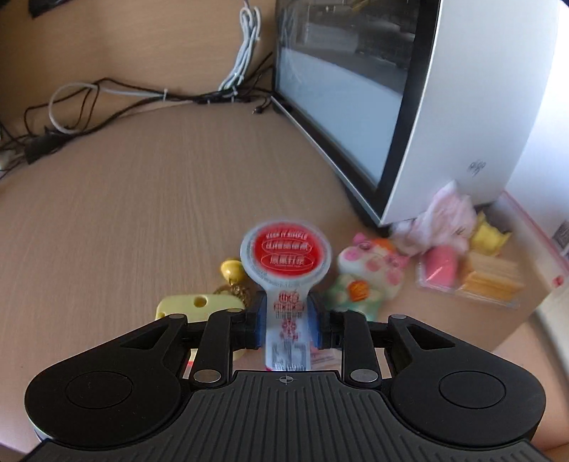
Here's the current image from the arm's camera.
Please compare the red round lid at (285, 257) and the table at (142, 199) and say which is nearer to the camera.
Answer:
The red round lid
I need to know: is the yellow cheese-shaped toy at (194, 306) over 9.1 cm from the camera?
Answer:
Yes
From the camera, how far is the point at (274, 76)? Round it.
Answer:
About 43 cm
